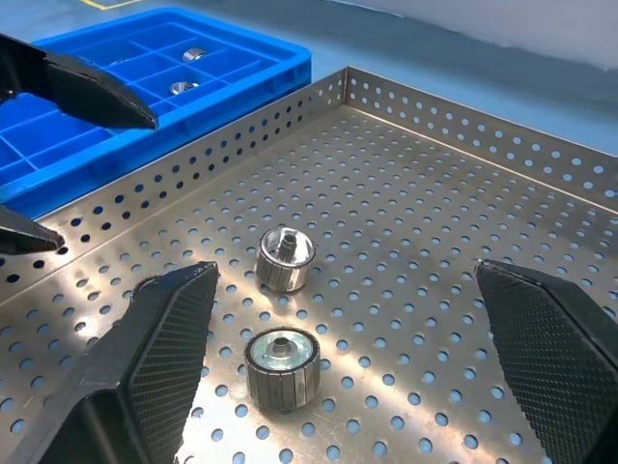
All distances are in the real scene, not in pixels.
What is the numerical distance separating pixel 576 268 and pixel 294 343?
218mm

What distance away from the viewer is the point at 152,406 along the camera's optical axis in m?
0.064

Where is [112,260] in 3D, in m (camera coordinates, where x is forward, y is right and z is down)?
(0.276, -0.137, 0.021)

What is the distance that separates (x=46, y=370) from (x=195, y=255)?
111 mm

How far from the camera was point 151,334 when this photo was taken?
2.57 inches

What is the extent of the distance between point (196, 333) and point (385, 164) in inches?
11.93

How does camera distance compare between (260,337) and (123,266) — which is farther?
(123,266)

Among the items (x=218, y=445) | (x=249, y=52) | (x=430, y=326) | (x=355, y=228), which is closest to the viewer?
(x=218, y=445)

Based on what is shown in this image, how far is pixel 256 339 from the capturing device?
0.200 m

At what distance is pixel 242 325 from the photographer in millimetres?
235

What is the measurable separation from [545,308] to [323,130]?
35.0 centimetres

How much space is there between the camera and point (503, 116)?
0.411 meters

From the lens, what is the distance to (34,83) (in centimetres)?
19.1

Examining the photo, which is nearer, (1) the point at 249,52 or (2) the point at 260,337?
(2) the point at 260,337

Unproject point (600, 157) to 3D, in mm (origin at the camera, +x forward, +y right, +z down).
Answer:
(292, 235, -58)

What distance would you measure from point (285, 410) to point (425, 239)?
16.3 cm

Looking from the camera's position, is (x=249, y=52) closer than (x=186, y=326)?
No

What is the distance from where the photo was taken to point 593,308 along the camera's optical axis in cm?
7.0

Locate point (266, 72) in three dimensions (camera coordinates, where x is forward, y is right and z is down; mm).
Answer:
(360, -33, -151)

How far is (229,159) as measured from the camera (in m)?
0.349

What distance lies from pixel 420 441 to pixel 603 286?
0.177m

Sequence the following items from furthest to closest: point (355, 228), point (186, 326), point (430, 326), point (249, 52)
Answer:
point (249, 52)
point (355, 228)
point (430, 326)
point (186, 326)

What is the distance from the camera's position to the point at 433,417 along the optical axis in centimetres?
19.7
